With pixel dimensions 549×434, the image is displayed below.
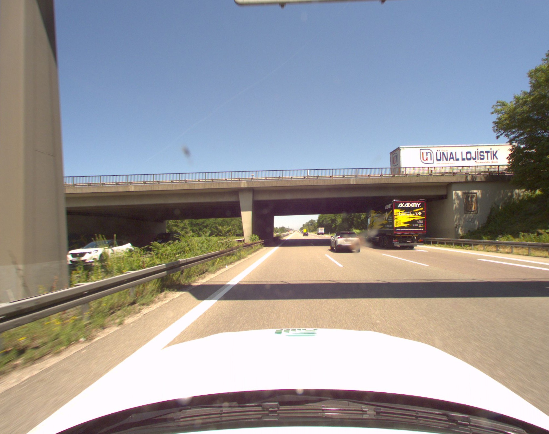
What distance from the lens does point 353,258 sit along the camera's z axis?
14.4 meters

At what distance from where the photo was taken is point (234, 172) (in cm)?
2601

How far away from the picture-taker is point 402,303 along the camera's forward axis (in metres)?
5.29

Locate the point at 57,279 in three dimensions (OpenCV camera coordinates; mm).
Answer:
(-4173, 1208, 5353)

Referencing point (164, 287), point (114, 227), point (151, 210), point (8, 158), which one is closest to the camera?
point (8, 158)

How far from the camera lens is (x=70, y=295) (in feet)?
13.6

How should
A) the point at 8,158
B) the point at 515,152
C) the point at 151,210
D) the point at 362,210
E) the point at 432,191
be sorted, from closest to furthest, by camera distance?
the point at 8,158, the point at 515,152, the point at 432,191, the point at 151,210, the point at 362,210

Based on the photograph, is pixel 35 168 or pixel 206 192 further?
pixel 206 192

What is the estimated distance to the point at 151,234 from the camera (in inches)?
1915

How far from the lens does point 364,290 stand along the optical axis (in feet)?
21.3

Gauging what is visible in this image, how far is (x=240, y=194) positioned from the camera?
26.6 metres

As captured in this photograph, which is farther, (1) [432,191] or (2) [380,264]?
(1) [432,191]

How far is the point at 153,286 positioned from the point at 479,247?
24.8m

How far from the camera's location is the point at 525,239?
59.5 feet

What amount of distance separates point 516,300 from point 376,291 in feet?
9.35

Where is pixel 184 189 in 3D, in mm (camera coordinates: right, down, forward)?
(-8450, -2545, 25855)

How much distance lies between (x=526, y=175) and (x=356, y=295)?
2449 cm

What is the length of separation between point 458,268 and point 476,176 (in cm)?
2113

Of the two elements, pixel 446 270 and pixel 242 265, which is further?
pixel 242 265

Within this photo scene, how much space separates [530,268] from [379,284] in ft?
24.9

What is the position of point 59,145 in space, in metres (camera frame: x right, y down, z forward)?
(-4.25, -1.39, 5.62)

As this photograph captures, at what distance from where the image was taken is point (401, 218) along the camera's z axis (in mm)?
19374

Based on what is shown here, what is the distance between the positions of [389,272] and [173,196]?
23.3 meters
